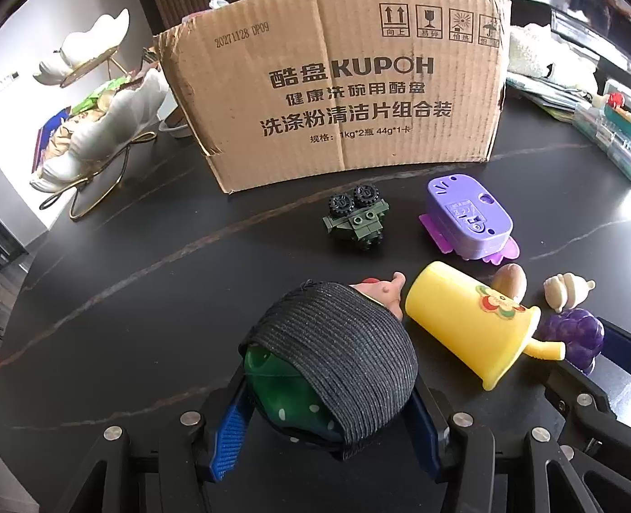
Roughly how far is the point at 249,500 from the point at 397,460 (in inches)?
2.89

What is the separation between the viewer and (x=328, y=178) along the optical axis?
22.1 centimetres

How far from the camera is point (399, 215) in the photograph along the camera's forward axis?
183 millimetres

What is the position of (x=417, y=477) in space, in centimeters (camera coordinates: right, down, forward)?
(4.4, 9.5, 8.8)

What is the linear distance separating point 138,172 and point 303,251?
0.328m

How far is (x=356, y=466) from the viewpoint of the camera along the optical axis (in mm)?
97

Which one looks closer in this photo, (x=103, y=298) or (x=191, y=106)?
(x=191, y=106)

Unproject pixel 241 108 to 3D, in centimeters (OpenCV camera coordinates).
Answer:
(-5.0, -10.2, 16.8)

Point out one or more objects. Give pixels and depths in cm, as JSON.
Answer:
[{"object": "ball", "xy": [280, 385], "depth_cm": 7.5}]

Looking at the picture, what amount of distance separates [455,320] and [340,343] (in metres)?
0.060

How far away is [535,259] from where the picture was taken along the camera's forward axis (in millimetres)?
141

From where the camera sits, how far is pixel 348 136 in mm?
193

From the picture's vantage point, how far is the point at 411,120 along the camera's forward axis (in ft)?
0.586

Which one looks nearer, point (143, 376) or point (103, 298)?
point (143, 376)

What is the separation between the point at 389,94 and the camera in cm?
16.3

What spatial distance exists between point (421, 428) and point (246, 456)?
8.9 centimetres

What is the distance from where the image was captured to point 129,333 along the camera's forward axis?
0.547 ft

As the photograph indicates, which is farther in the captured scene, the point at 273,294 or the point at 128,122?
the point at 128,122
